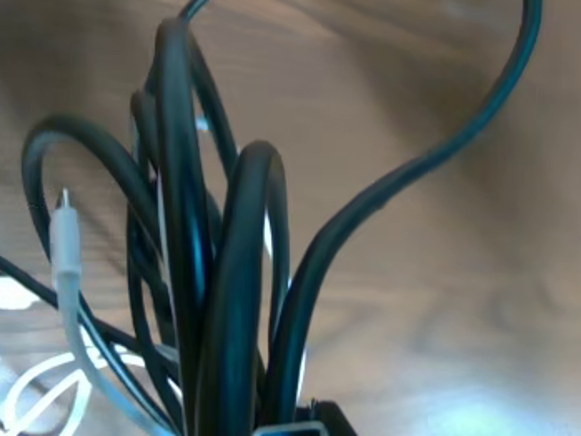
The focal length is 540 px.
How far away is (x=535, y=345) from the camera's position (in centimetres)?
50.2

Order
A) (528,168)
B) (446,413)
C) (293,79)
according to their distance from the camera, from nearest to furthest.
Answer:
1. (293,79)
2. (446,413)
3. (528,168)

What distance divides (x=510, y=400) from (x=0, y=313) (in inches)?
16.69

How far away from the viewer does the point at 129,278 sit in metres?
0.264

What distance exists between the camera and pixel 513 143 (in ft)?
1.562

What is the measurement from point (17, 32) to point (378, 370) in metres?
0.303

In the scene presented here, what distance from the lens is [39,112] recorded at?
0.822ft

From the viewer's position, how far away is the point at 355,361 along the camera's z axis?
370 millimetres

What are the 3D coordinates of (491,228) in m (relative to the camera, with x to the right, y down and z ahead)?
(0.168, 0.009, 0.459)

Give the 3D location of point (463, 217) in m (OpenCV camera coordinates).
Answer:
(0.138, 0.000, 0.438)

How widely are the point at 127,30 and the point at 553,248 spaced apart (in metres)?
0.429

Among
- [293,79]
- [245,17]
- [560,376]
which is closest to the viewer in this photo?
[245,17]

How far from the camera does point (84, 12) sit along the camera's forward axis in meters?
0.263

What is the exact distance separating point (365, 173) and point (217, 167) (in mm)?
112

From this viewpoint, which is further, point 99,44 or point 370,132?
point 370,132

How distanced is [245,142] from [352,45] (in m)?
0.108

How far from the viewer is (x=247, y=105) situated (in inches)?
12.49

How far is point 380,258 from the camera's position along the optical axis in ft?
1.256

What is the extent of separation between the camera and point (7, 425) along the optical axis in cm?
24.2

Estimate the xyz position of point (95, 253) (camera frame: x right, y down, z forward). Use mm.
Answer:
(-98, 18, 266)

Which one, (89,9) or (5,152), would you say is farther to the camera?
(89,9)

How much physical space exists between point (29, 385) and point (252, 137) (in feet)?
0.582
